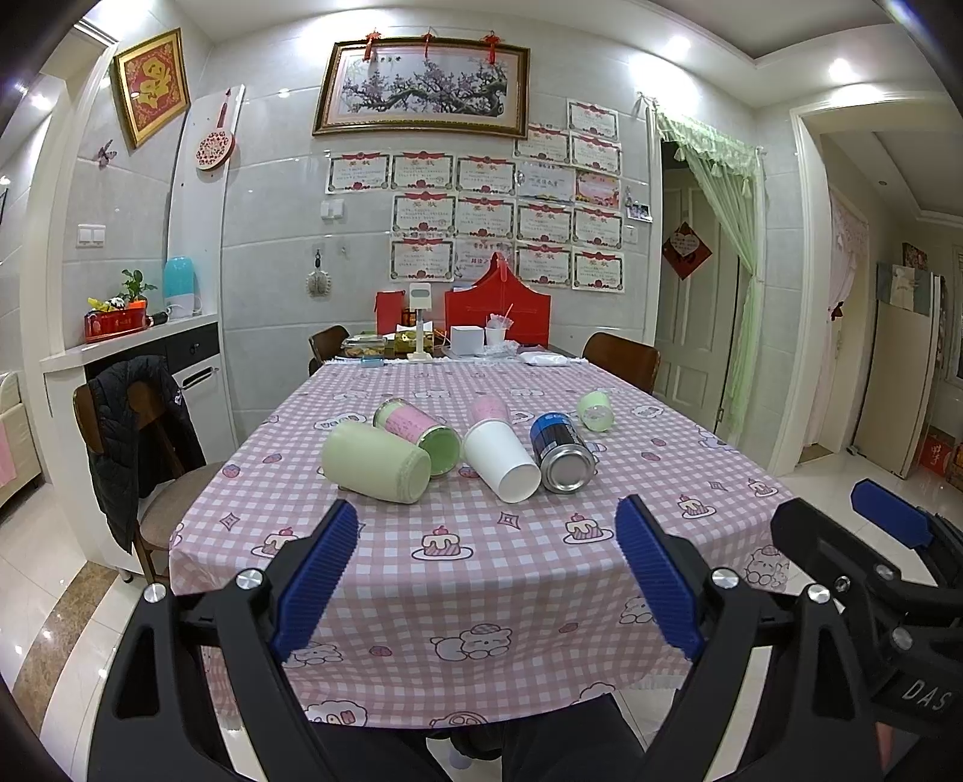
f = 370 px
<question>From the camera's view, the doorway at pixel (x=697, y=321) is not on which side of the pink cup at pixel (x=486, y=408): right or left?</question>
<answer>Left.</answer>
<question>If both were the same real size, which would look bigger in the photo: the pink cup at pixel (x=486, y=408) or the doorway?</question>
<answer>The pink cup.</answer>
<question>With equal real widths, which would appear narrower in the image: the doorway or the white paper cup at pixel (x=493, y=449)?</question>
<answer>The doorway.</answer>
<question>If the image were flipped vertically, which would be further left, the pink cup at pixel (x=486, y=408) or the doorway?</question>
<answer>The pink cup.</answer>
